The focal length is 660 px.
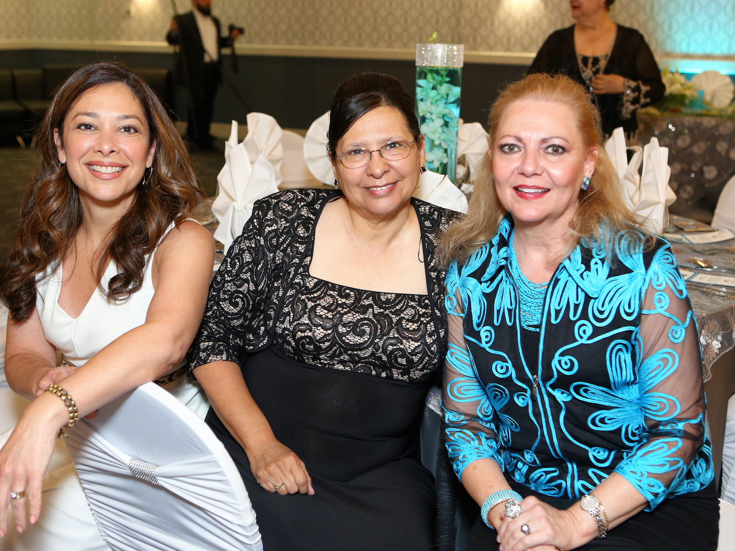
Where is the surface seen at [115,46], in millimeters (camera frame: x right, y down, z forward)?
(-3720, -3376, 9685)

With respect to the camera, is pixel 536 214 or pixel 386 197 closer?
pixel 536 214

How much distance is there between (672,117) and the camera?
17.0 ft

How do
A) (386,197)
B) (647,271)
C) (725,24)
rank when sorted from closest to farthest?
(647,271)
(386,197)
(725,24)

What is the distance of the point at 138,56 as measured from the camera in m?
9.54

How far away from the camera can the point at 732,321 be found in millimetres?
1904

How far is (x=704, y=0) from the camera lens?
6.92 meters

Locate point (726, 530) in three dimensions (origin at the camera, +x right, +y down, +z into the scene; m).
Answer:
(0.80, 0.57, 1.49)

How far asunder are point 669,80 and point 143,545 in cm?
540

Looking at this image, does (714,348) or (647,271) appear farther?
(714,348)

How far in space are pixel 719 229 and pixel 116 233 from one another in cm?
234

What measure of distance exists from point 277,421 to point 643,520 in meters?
0.87

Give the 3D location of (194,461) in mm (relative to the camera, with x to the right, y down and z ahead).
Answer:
(-263, 282, 1000)

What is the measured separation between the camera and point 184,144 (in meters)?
1.74

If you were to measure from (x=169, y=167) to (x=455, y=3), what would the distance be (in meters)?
7.09

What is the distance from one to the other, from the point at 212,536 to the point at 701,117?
516 cm

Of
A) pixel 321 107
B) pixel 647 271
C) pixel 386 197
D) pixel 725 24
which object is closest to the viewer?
pixel 647 271

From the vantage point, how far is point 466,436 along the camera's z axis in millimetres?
1538

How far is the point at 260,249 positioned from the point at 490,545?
3.01 ft

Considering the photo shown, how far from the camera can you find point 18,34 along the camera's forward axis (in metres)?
9.45

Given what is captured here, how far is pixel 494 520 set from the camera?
137 cm

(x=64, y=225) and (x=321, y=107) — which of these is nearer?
(x=64, y=225)

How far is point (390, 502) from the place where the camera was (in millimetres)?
1514
